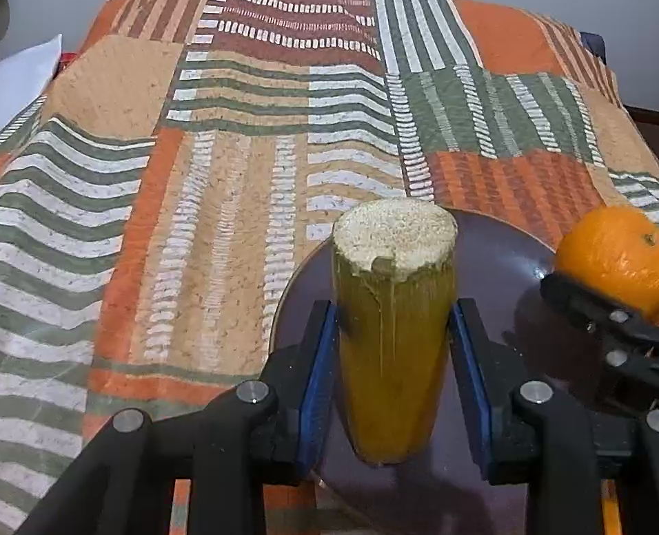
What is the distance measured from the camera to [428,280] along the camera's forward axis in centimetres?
10.2

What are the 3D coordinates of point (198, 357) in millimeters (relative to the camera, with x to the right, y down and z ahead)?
(-66, 46, 202)

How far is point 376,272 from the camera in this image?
0.331 feet

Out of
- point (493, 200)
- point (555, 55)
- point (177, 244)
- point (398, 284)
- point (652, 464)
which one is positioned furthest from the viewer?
point (555, 55)

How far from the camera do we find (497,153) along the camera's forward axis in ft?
1.07

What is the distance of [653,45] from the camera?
1172 mm

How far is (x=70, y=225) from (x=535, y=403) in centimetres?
26.6

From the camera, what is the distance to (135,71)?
1.040ft

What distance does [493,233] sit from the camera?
244mm

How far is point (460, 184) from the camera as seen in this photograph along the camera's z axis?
29.7 cm

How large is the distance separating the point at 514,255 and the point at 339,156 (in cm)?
14.1

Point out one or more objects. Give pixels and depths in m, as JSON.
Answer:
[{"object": "orange", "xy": [619, 261], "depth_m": 0.148}, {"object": "dark plate", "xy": [500, 257], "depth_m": 0.240}]

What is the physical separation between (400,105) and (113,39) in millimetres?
285

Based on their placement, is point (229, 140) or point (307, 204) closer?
point (307, 204)

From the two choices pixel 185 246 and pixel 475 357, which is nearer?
pixel 475 357

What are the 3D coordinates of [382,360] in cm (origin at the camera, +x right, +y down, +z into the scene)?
(1.4, 2.6, 11.6)

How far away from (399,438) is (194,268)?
14.8 cm

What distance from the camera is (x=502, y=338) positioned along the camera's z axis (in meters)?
0.22
